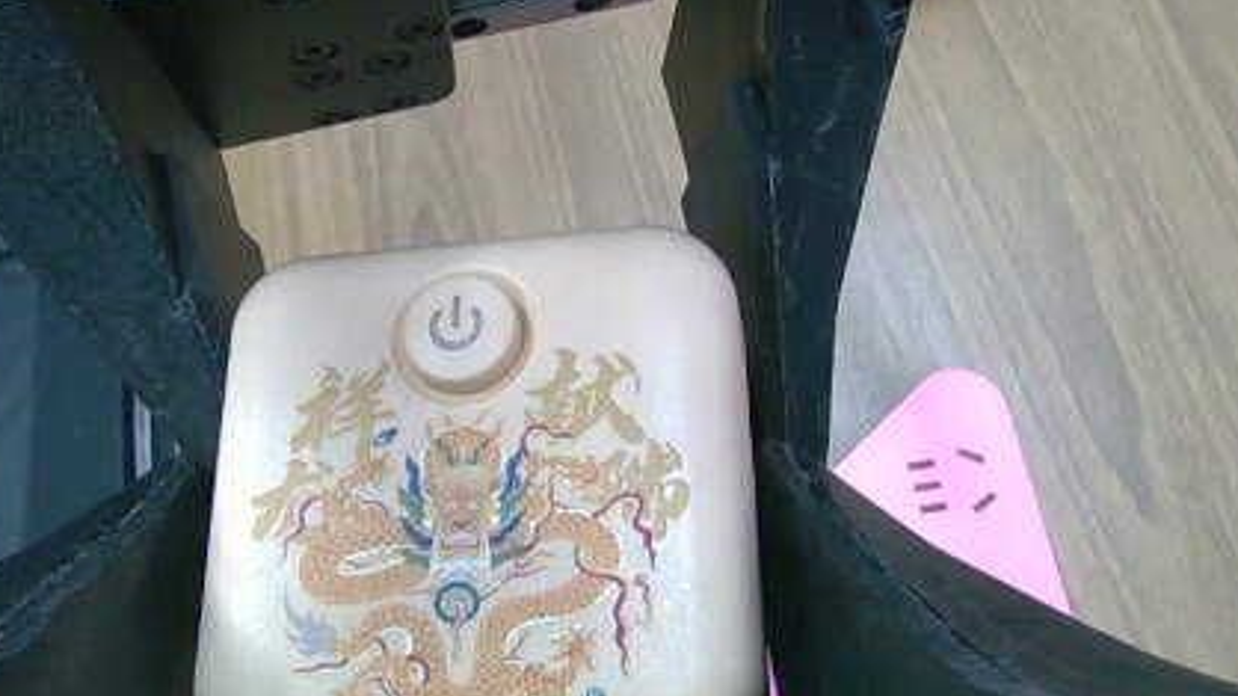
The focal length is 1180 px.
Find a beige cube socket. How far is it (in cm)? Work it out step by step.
Location: (487, 579)
Opposite edges: (212, 532), (750, 498)
Apparent size = √((750 − 212)² + (532 − 498)²) = 539 px
True size ≈ 5.6 cm
Distance from the camera = focal length × true size / apparent size = 1180 × 5.6 / 539 = 12.3 cm
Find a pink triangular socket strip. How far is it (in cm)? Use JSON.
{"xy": [943, 460], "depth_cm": 32.8}
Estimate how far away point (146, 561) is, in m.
0.114
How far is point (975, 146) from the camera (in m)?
0.397
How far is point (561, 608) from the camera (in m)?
0.114
